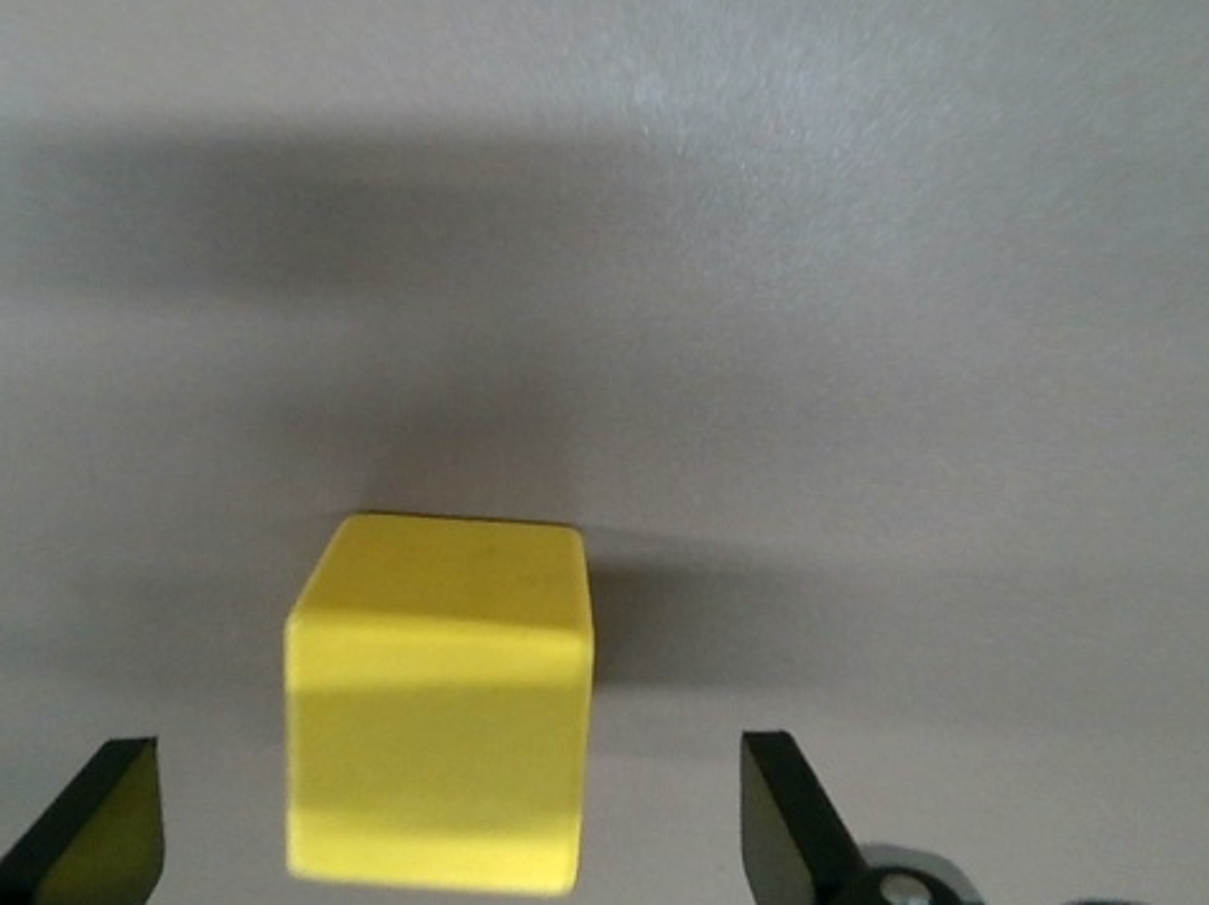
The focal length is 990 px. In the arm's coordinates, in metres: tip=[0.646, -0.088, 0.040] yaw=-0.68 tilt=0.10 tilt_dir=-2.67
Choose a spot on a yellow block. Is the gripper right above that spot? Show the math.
Yellow block: pixel (439, 709)
Going straight down, the gripper lands at: (452, 749)
Offset right in the picture ≈ -0.002 m
Offset up in the picture ≈ 0.007 m
Picture right, in the arm's axes = (cos(yaw), sin(yaw)) = (cos(-0.68), sin(-0.68)) = (0.778, -0.629)
Picture up, in the arm's axes = (-sin(yaw), cos(yaw)) = (0.629, 0.778)
Move = offset right × picture right + offset up × picture up = -0.002 × (0.778, -0.629) + 0.007 × (0.629, 0.778) = (0.003, 0.007) m
New position = tip + move = (0.646, -0.088) + (0.003, 0.007) = (0.649, -0.081) m
Length of the move = √(0.003² + 0.007²) = 0.008 m
Lined up (within 0.02 m)? 0.008 < 0.02, so yes
